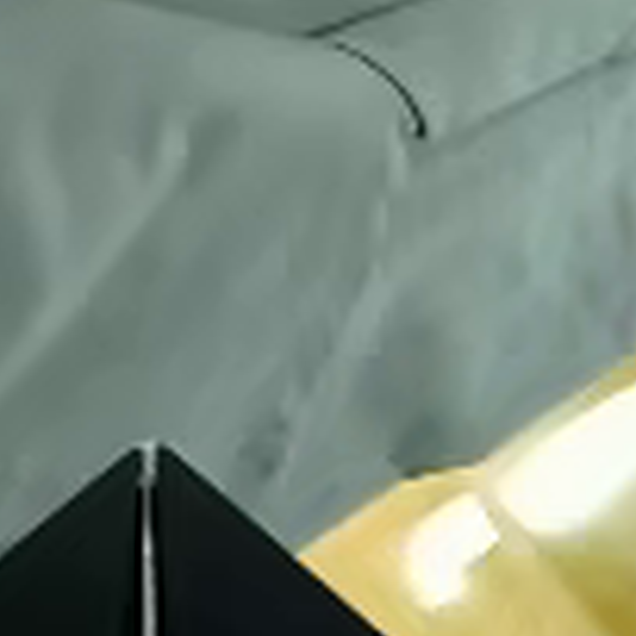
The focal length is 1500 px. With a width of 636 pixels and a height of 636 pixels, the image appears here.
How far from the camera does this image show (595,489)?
50.8 centimetres

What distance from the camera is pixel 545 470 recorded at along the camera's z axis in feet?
1.580

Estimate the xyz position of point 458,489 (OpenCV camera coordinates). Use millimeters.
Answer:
(41, 50, 450)

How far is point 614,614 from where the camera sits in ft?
1.770

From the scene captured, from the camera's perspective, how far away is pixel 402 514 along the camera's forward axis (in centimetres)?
43.2

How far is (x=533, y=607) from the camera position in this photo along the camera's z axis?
49.7cm

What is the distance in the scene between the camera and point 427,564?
17.58 inches

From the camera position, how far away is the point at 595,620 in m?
0.530

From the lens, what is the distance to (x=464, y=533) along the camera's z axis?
0.457 meters

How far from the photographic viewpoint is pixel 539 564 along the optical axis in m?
0.493

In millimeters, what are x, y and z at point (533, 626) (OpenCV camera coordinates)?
(69, 100, 500)
